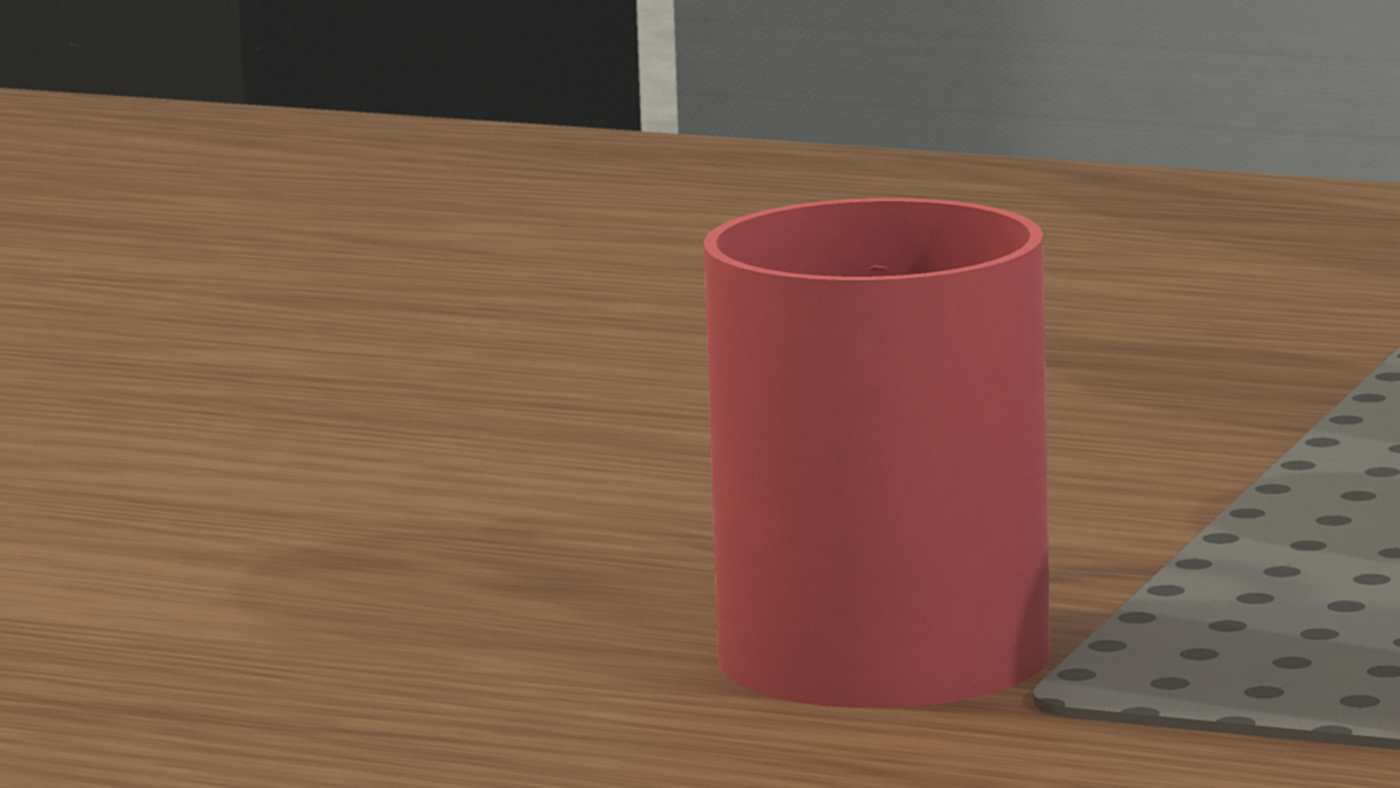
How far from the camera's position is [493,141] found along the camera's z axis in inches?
79.19

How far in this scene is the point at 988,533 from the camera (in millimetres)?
1394

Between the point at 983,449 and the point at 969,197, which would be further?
the point at 969,197

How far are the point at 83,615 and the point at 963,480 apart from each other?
0.250 meters

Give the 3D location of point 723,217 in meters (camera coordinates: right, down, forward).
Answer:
(0.008, -0.058, 1.891)

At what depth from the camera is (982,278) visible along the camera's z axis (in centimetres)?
137.7

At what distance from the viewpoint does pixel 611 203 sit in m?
1.916

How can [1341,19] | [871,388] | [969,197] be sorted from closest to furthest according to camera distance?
[871,388] → [969,197] → [1341,19]

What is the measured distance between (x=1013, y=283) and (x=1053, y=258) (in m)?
0.439

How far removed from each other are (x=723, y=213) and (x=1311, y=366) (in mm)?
275

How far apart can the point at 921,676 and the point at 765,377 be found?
0.271 feet

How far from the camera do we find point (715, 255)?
139.7 cm

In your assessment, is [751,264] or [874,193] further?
[874,193]

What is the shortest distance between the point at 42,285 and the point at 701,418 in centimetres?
27.8

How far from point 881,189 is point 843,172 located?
0.029m

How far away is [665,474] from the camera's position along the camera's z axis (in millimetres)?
1600

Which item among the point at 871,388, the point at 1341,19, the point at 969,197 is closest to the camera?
the point at 871,388

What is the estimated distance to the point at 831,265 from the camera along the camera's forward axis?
1449 mm

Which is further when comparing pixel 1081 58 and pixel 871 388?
pixel 1081 58

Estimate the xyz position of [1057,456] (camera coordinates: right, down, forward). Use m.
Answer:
(0.100, 0.017, 1.605)

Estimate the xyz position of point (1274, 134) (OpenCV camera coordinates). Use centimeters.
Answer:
(32.1, -14.5, 320.6)

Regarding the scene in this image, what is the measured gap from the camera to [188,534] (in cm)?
155.9

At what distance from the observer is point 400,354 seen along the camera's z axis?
1.735 metres
